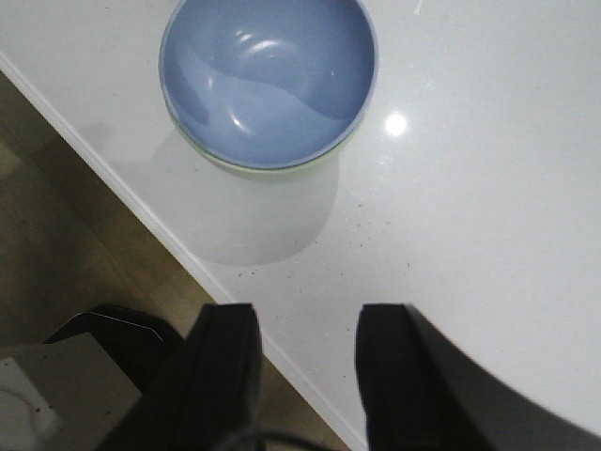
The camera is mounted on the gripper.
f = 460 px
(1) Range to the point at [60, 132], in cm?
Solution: 35.2 centimeters
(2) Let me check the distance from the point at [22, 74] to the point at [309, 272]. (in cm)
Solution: 27.4 centimeters
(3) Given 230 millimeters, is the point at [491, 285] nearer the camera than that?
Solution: no
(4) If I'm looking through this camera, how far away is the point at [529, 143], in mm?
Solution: 356 millimeters
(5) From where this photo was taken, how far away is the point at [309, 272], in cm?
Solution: 31.8 centimeters
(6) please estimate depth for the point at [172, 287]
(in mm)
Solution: 994 millimeters
